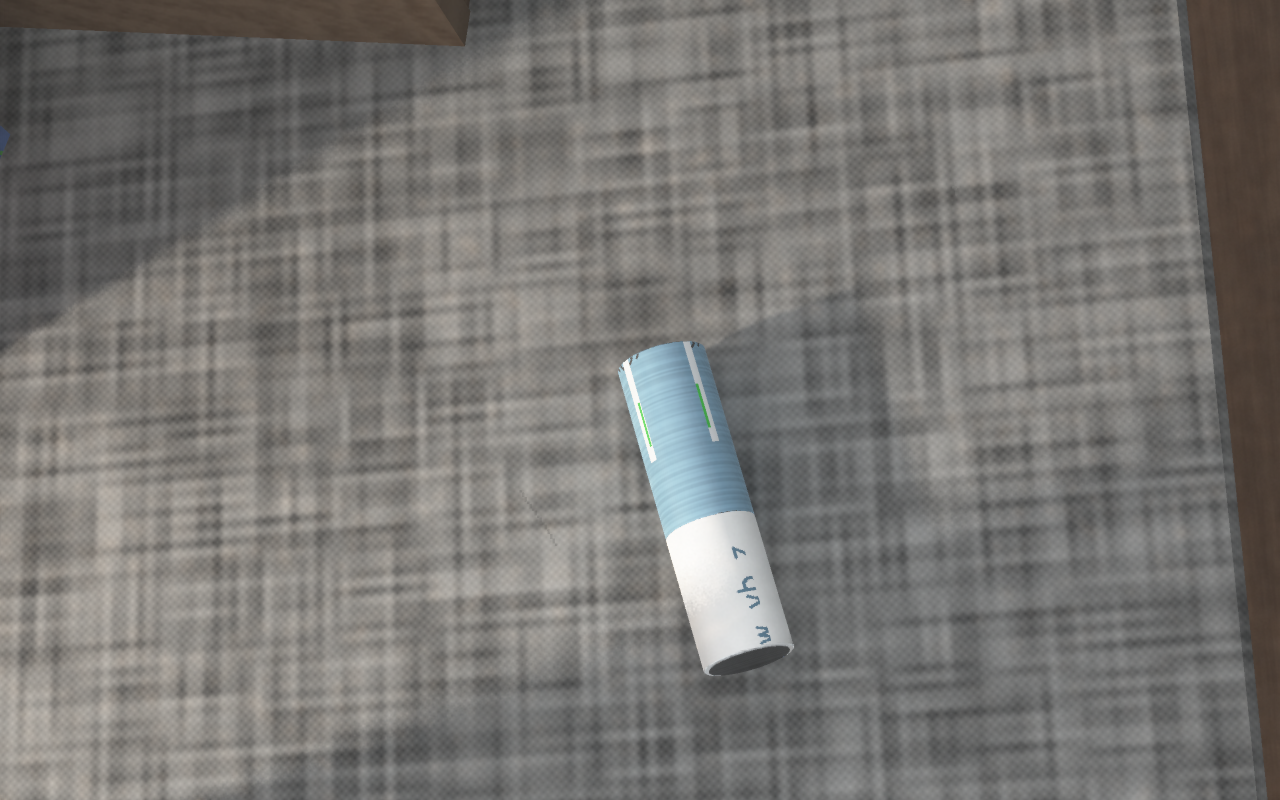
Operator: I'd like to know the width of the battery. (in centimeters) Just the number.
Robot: 1.8
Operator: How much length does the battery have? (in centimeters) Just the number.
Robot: 6.7
